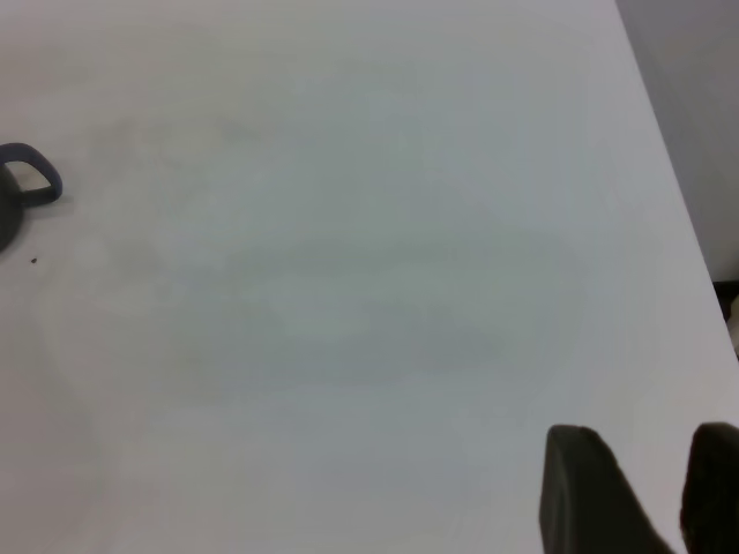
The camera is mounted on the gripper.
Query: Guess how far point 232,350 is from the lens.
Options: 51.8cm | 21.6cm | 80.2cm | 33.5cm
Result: 51.8cm
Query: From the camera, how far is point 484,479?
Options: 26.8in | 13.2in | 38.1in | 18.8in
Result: 18.8in
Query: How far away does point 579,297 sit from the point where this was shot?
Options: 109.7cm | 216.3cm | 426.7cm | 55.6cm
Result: 55.6cm
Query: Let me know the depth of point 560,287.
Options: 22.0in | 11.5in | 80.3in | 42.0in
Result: 22.0in
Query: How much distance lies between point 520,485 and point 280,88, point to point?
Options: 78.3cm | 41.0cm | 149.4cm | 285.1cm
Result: 41.0cm
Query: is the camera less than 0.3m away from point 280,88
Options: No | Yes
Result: No
